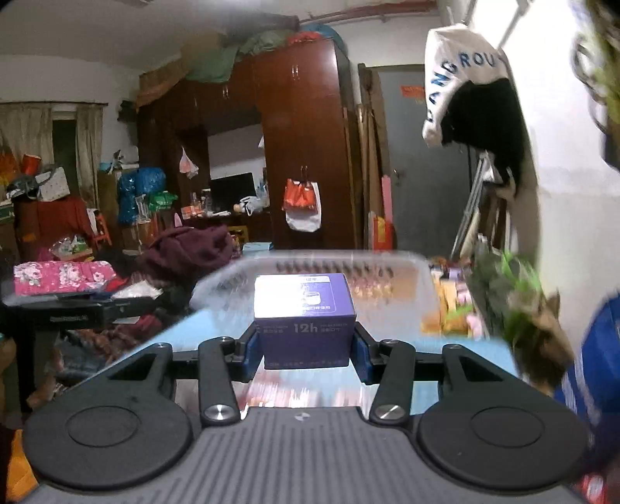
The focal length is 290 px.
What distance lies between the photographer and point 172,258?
1082 millimetres

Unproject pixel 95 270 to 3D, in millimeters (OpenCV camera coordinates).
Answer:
(-1410, 75, 1547)

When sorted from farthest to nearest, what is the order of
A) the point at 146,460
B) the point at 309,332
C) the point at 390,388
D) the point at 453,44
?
the point at 453,44
the point at 309,332
the point at 390,388
the point at 146,460

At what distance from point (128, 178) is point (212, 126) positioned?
119.1 cm

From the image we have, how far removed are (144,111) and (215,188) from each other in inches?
59.74

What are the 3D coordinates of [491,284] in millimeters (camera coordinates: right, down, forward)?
(640, 87, 859)

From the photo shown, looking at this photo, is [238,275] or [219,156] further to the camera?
[219,156]

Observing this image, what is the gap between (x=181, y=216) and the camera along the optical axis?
3.10 meters

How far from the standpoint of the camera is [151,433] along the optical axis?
0.142ft

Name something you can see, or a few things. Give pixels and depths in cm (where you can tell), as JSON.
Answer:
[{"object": "clear plastic bin", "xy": [388, 279]}, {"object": "potted green plant", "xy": [515, 310], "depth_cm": 69.5}, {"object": "wardrobe", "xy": [302, 136], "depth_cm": 240.0}]

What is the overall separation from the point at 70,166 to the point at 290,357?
4.06 meters

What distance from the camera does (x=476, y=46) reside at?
0.88 meters

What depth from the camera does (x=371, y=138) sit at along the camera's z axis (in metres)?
2.56

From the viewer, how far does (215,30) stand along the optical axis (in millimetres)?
2374

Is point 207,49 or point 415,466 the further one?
point 207,49

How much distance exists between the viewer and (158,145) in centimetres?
302.3

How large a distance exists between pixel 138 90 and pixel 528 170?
420.8cm

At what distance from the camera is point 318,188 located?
247.4 centimetres
